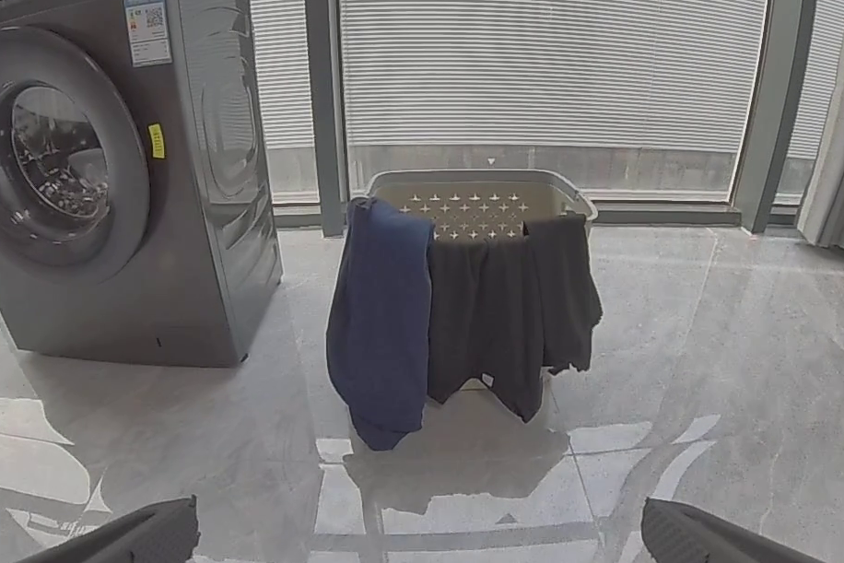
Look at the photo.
Question: With the dark blue garment at pixel [379, 325] as reference, answer right or left: where is the washing machine at pixel [84, 65] in the image?
Answer: left

Question: On the screen, to get to the dark blue garment at pixel [379, 325], which vertical direction does the washing machine at pixel [84, 65] need to take?
Answer: down

Question: Is the dark blue garment at pixel [379, 325] narrow enough to go between the gripper's fingers at their full opening of 10 centimeters?
Answer: Nope.

